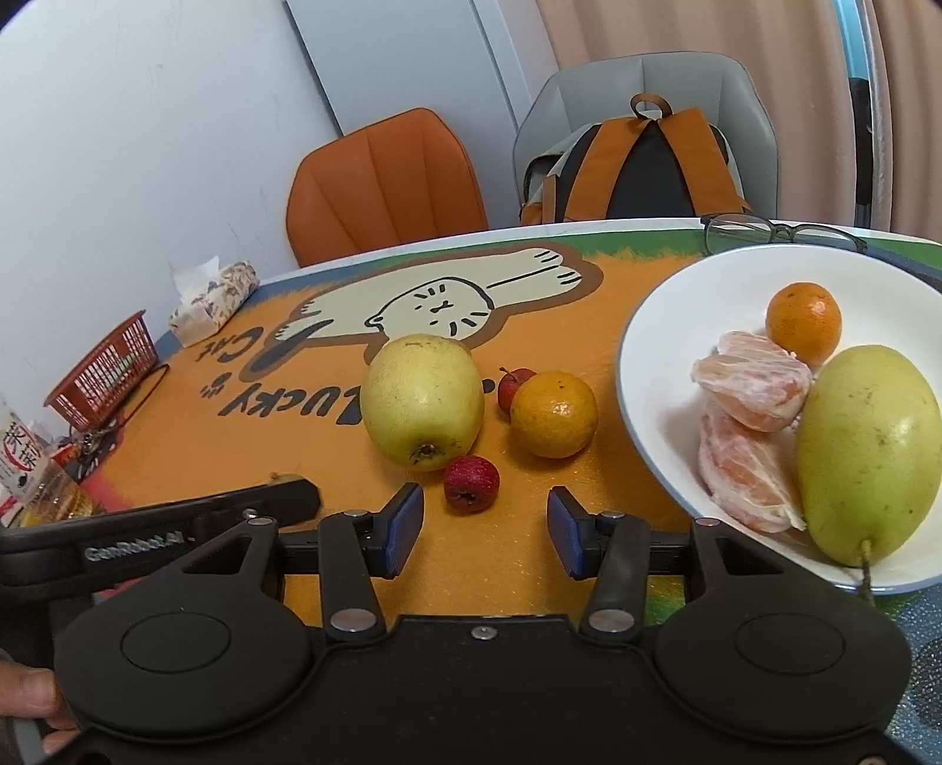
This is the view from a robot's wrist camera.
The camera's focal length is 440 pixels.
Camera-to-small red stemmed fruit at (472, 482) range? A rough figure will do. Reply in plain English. I'd estimate 0.18 meters.
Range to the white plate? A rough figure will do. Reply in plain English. I'd say 0.21 meters.
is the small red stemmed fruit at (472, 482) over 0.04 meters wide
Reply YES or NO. NO
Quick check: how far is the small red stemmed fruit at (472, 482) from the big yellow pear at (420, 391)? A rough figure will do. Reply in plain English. That's roughly 0.04 meters.
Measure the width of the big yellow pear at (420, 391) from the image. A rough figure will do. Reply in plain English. Somewhere near 0.06 meters.
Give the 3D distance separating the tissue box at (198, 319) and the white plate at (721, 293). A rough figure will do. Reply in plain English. About 0.60 meters.
